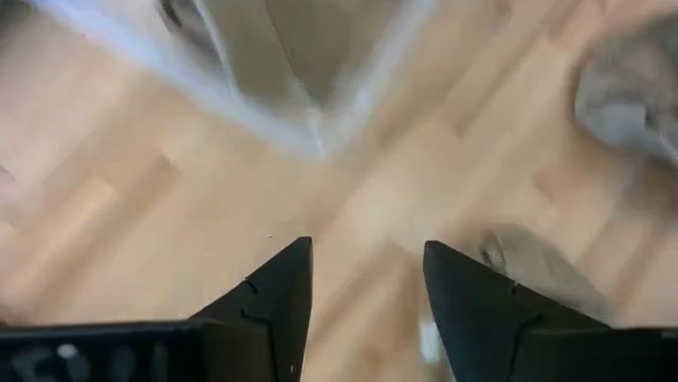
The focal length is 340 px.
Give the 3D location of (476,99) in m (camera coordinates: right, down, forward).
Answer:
(0.149, -0.105, 0.380)

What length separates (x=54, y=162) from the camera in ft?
1.08

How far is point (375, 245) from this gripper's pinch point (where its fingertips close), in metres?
0.26

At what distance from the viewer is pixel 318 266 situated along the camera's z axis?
35.5 centimetres

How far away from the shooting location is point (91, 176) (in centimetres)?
33.2

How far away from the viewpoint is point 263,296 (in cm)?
6.7

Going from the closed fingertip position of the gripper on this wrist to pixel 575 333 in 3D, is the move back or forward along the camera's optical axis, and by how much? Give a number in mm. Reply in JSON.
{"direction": "back", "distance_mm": 61}

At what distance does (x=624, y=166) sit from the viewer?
37.2 centimetres

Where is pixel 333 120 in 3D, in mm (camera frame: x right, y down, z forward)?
(-10, -80, 374)

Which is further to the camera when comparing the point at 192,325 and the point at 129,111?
the point at 129,111

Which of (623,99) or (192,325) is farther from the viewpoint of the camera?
(623,99)

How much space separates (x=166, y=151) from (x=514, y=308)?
0.36 meters

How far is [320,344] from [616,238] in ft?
1.10

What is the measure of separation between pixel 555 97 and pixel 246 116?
1.108 feet

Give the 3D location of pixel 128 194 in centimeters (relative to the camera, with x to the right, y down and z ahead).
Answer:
(-21.0, 0.0, 33.6)

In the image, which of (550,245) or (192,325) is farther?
(550,245)

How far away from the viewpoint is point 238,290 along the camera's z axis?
0.07 metres

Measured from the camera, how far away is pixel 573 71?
375mm

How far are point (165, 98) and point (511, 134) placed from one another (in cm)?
37.0

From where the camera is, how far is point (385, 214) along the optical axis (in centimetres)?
37.4

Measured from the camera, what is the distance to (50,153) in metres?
0.33

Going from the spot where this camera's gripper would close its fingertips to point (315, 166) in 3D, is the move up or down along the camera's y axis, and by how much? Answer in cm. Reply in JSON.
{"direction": "up", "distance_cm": 4.9}

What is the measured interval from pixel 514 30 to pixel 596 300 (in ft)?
1.00

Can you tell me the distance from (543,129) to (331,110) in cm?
23.3

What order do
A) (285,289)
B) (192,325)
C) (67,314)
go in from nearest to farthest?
(192,325) < (285,289) < (67,314)

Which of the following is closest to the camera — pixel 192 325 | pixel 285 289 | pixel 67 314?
pixel 192 325

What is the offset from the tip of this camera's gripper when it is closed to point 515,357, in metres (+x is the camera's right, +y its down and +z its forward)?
(0.021, 0.010, -0.048)
